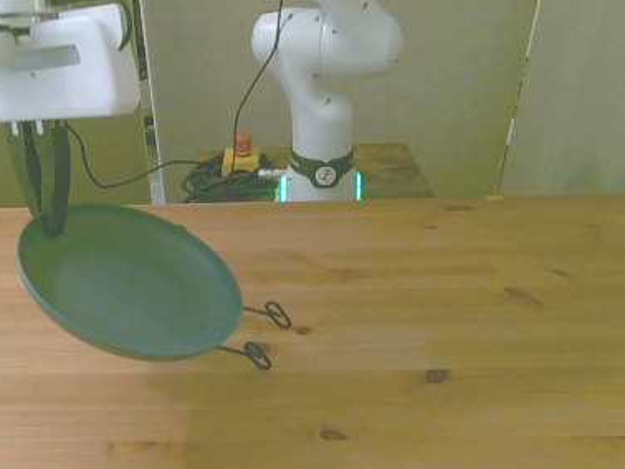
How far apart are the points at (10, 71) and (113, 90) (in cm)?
9.8
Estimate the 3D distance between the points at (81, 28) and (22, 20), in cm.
5.5
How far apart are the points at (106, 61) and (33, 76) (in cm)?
7.1
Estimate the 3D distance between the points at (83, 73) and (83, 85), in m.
0.008
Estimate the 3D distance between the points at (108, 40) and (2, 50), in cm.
10.2
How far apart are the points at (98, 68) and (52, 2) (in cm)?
6.7
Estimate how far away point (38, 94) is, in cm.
51.2
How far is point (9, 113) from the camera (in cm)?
53.2
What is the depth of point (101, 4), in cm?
47.9
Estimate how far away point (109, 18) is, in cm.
47.9
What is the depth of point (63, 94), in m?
0.501
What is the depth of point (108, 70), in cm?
47.7
